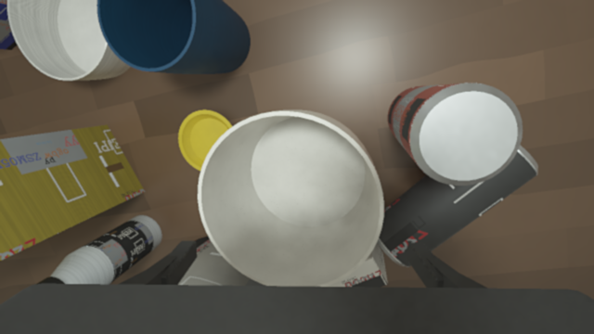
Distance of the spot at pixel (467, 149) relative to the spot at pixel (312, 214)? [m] 0.188 m
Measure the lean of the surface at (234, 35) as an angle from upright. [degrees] 3 degrees
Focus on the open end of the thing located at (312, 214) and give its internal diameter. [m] 0.132 m
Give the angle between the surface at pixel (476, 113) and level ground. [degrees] 0 degrees
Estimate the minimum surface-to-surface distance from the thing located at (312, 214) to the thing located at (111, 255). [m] 0.126 m
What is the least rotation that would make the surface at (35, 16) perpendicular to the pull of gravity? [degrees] 85 degrees
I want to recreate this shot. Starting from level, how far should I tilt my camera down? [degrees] 72 degrees
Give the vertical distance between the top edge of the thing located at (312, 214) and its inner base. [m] 0.093 m
